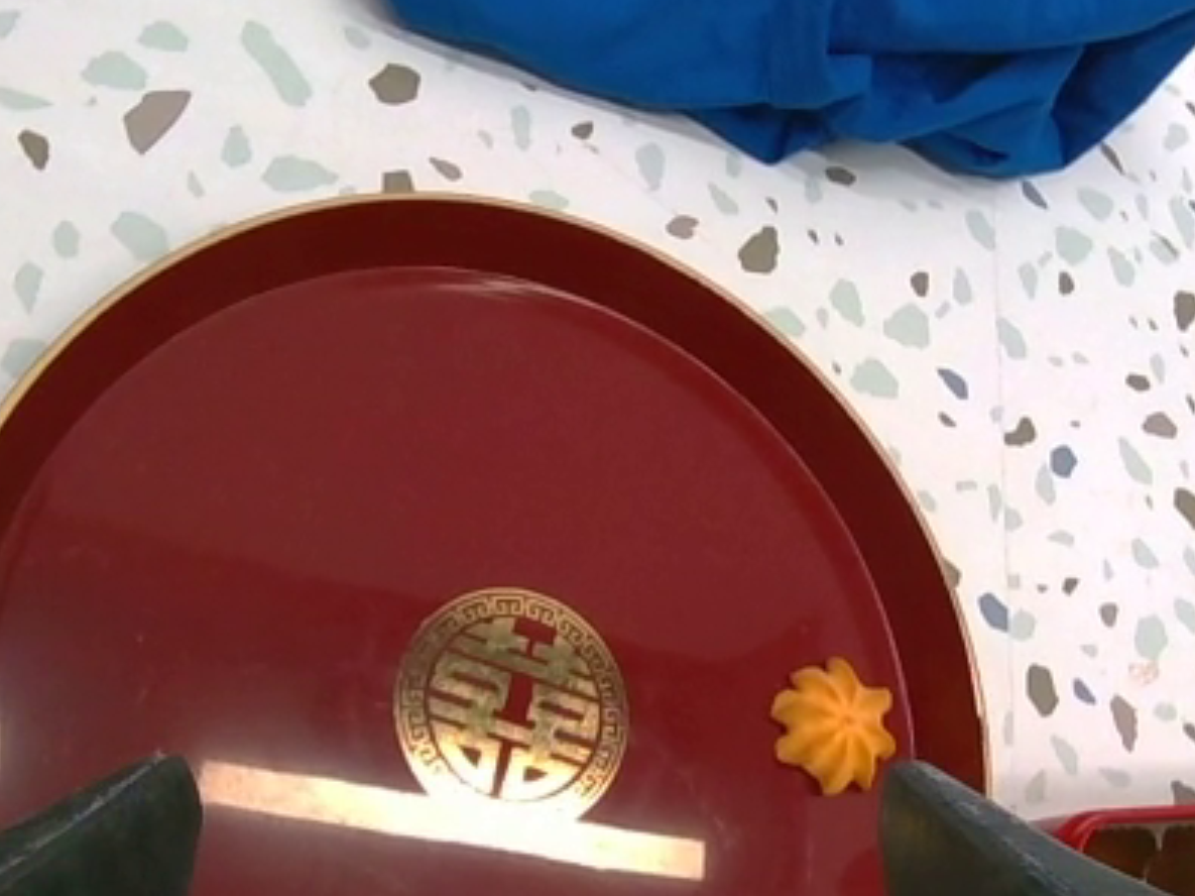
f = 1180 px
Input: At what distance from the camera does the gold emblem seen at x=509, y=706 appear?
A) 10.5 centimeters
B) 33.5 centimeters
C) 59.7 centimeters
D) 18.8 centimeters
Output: B
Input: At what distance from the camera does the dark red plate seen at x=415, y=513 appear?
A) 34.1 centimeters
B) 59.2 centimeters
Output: A
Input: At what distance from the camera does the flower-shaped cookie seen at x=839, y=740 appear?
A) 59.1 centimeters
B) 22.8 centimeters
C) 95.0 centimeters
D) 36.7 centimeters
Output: D
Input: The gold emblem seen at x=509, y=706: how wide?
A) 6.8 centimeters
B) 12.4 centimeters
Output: A
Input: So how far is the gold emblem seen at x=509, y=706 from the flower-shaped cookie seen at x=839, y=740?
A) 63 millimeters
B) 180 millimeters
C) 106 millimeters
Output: C
